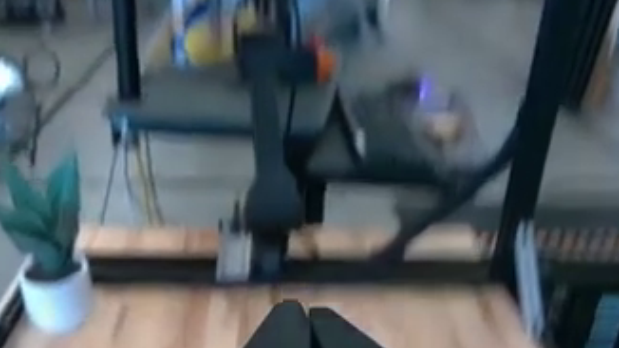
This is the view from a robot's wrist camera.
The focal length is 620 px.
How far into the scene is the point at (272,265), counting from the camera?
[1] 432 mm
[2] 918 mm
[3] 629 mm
[2] 918 mm
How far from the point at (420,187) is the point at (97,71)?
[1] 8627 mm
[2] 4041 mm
[2] 4041 mm
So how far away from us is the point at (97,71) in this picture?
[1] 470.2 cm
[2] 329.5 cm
[1] 470.2 cm
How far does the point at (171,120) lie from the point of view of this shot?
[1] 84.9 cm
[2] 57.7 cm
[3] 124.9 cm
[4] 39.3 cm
[3] 124.9 cm
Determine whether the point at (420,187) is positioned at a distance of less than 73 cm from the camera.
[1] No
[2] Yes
[1] No
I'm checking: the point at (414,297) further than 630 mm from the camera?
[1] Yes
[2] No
[1] Yes
